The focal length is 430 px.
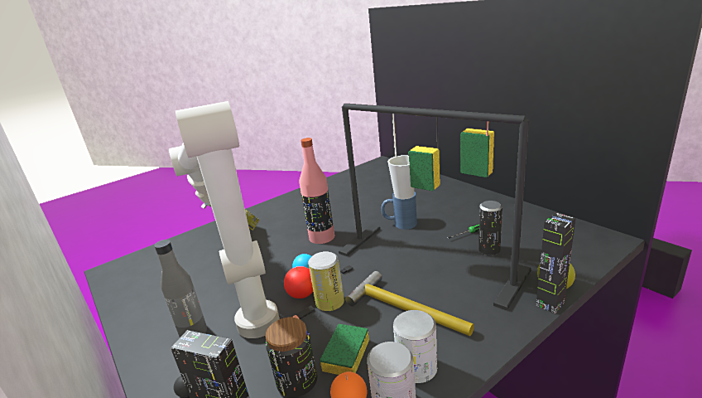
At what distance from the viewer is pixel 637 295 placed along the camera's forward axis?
1140mm

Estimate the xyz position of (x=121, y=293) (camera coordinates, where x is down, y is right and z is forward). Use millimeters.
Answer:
(245, -600, 1115)

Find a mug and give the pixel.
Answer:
[402, 211]

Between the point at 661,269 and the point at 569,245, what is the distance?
69.14 inches

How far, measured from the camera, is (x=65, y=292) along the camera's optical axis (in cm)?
87.0

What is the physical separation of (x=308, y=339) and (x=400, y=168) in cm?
42.4

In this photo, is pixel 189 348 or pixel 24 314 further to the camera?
pixel 189 348

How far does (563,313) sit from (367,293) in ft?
1.350

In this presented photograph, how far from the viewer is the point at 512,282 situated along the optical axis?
95.0 centimetres

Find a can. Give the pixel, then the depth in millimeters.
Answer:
(419,342), 715 millimeters

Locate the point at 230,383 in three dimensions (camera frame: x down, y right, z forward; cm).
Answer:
(28.4, -18.6, 65.8)

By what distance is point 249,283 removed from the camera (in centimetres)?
87.0

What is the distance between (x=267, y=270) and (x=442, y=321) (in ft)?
1.604

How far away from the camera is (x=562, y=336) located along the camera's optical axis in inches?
54.46

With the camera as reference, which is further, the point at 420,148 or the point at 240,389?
the point at 420,148

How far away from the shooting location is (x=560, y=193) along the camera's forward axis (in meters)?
1.215

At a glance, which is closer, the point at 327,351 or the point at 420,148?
the point at 327,351

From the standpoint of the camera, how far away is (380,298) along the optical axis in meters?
0.961

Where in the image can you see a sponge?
[424,167]

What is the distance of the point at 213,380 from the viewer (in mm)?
651
